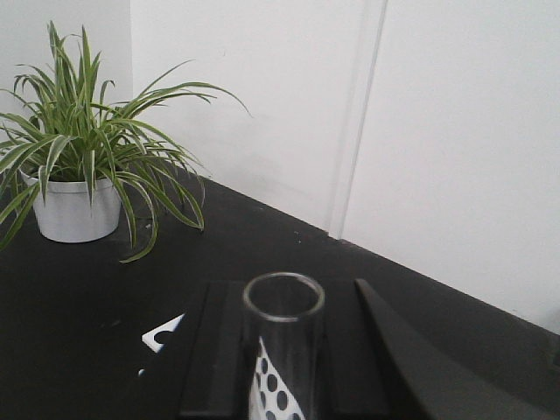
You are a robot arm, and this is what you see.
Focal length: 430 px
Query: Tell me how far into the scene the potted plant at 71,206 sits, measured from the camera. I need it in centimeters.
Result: 76.4cm
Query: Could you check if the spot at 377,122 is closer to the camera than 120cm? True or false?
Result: true
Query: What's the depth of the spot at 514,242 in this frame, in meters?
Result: 0.733m
